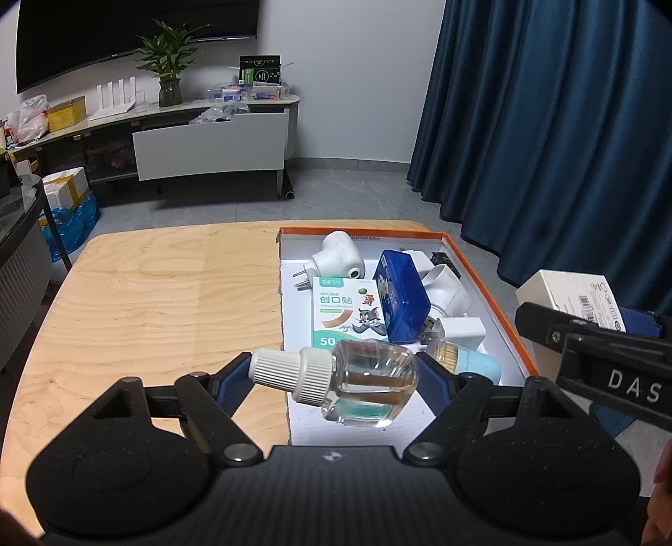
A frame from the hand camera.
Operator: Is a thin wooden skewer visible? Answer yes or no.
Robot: No.
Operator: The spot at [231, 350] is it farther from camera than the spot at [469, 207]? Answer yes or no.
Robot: No.
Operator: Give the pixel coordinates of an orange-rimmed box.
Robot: [480, 304]
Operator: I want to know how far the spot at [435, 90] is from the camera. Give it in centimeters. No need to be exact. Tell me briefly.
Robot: It's roughly 127cm from the lens.
